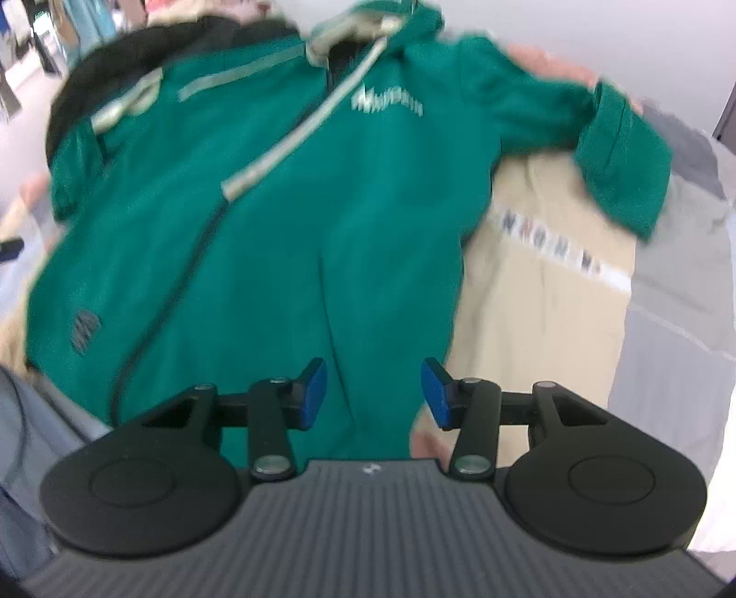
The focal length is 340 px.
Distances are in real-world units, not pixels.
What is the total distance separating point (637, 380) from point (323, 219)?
12.47 inches

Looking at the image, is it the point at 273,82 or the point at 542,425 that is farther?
the point at 273,82

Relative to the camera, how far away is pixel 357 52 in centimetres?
47.9

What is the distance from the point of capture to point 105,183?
354mm

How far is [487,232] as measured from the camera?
302 millimetres

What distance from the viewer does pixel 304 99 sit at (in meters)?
0.43

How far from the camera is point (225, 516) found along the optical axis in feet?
0.14

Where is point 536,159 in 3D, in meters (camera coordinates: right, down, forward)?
(0.185, -0.149, 0.337)

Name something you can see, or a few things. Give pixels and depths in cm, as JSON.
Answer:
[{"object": "hoodie", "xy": [299, 230], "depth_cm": 31.2}]

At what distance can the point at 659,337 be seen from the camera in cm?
22.4

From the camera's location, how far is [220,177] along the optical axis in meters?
0.36

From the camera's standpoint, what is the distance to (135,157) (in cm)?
37.9

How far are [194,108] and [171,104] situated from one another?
0.167 feet

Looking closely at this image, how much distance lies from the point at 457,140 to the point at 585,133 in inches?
5.74

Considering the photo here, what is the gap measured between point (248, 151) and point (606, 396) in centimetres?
45.7

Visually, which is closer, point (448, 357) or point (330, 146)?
point (448, 357)

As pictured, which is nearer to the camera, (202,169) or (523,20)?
(202,169)

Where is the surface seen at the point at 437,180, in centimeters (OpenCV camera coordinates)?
(6.5, -11.1, 32.8)
